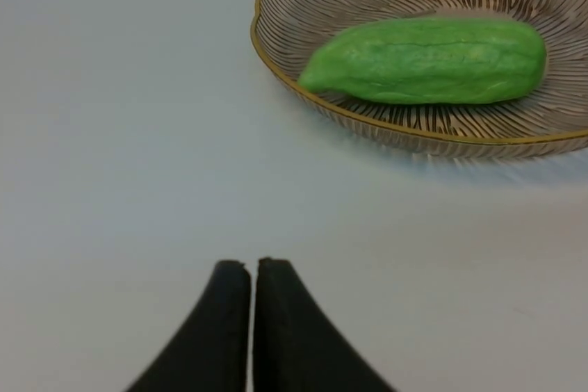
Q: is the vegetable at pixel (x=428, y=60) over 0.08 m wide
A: No
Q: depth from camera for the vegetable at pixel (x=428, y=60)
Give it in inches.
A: The camera is 12.4 in from the vegetable at pixel (x=428, y=60).
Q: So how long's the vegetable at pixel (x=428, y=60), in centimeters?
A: It measures roughly 12.0 cm.
